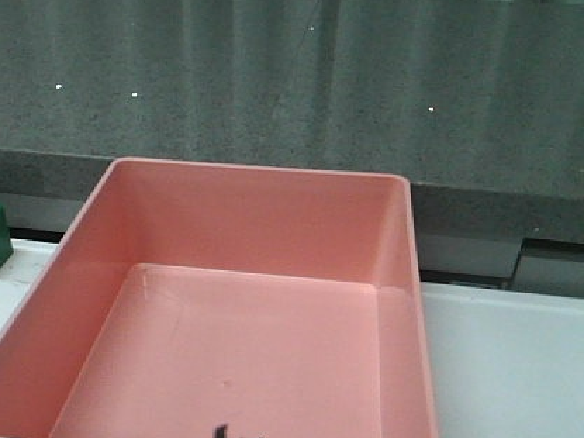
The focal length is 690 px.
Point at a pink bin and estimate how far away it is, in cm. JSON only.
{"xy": [244, 297], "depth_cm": 58.0}
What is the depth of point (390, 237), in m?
0.542
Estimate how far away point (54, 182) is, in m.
0.627
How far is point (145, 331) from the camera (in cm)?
54.6
